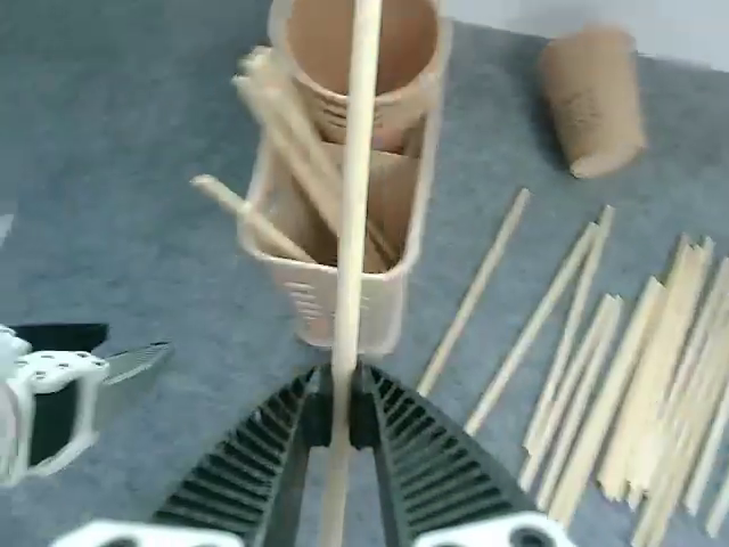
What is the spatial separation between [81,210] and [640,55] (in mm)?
478

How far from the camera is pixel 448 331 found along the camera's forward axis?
0.366 m

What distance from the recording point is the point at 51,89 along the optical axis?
450mm

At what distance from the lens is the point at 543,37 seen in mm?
447

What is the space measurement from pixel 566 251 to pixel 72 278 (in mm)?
372

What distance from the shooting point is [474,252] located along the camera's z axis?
38.9 centimetres

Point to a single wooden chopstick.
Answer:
[354, 171]

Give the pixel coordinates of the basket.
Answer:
[382,310]

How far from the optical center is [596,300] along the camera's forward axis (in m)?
0.372

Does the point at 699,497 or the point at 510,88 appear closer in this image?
the point at 699,497

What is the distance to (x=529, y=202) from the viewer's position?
0.403 meters

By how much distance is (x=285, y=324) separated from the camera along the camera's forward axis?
0.371 m

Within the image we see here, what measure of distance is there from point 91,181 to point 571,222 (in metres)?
0.382

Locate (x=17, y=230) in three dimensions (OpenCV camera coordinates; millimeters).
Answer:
(-283, -34, 402)

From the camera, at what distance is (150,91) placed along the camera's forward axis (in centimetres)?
44.7

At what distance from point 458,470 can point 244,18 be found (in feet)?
1.589

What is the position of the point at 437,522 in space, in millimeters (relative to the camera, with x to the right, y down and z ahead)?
(9, 39, 80)
